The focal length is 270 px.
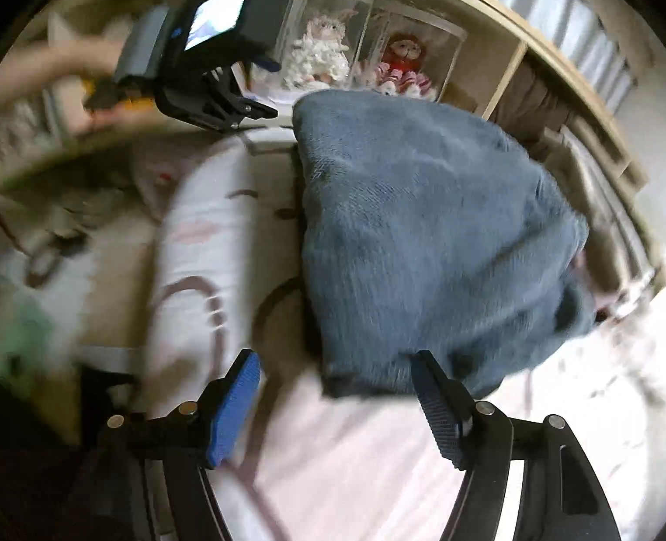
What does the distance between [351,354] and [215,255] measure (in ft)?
0.438

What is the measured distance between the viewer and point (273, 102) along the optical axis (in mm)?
353

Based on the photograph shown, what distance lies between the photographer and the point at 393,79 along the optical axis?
396 mm

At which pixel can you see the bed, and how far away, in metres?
[357, 464], 0.149 metres

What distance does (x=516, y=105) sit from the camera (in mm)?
355

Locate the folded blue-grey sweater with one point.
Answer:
(422, 245)

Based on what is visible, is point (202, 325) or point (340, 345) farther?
point (202, 325)

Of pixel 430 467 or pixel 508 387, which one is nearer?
pixel 430 467

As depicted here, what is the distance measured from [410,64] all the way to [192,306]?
515 mm

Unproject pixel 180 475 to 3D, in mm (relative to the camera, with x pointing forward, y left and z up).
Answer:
(45, 39, -50)

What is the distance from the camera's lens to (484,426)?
5.9cm

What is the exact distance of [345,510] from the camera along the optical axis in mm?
128

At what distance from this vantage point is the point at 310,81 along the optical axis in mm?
353

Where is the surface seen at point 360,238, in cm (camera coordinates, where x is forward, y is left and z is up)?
(13.8, -1.4, 1.6)

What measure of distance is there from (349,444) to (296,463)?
0.038 m

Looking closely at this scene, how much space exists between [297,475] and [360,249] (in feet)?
0.482

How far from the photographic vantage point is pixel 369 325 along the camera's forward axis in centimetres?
13.5

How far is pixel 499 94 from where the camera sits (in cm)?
32.0

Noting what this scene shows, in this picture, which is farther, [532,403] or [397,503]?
[532,403]
